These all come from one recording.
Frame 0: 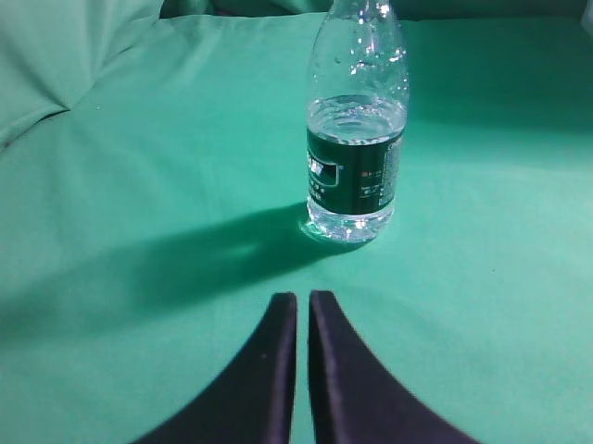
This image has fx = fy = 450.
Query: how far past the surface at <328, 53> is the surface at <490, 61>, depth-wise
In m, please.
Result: Around 0.300 metres
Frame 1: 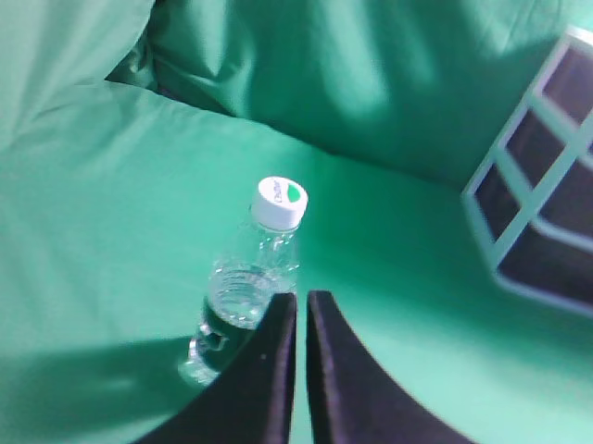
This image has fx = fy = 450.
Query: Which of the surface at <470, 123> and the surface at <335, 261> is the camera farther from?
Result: The surface at <470, 123>
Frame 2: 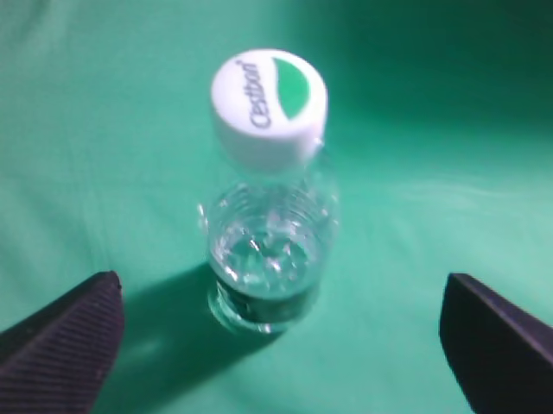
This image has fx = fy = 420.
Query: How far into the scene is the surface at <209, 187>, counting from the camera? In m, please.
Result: Around 0.295 metres
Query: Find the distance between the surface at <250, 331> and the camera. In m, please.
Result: Around 0.245 metres
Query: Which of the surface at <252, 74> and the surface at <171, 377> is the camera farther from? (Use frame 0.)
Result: The surface at <252, 74>
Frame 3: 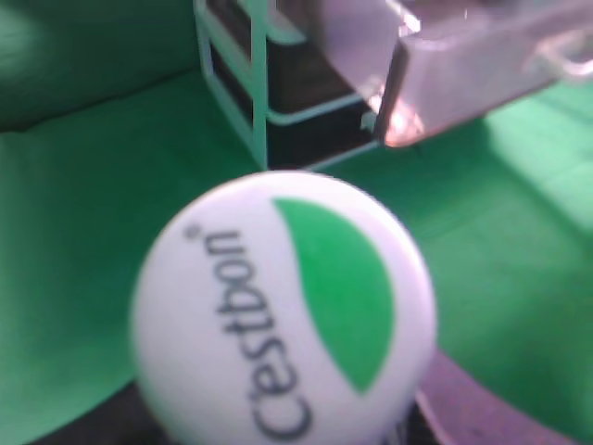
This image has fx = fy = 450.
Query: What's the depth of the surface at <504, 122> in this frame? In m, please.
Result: Around 0.621 metres
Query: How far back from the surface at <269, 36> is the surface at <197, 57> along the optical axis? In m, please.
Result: Around 0.241 metres
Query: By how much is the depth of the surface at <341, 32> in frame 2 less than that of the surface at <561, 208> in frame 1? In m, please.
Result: 0.137 metres
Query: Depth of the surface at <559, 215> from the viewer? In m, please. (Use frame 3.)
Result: Around 0.530 metres
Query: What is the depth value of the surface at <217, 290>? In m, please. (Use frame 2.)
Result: Around 0.258 metres
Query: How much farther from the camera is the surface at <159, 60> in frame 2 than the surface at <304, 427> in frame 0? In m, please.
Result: 0.146 metres
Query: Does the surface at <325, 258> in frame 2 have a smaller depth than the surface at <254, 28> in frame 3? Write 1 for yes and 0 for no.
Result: 1
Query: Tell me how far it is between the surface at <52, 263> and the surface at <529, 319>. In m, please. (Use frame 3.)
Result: Around 0.473 metres
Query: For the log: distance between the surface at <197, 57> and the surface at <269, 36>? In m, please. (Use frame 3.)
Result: Around 0.275 metres
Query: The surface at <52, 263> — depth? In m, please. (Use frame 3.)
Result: Around 0.454 metres
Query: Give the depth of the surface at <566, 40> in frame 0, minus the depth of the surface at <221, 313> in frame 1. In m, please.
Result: 0.292 metres
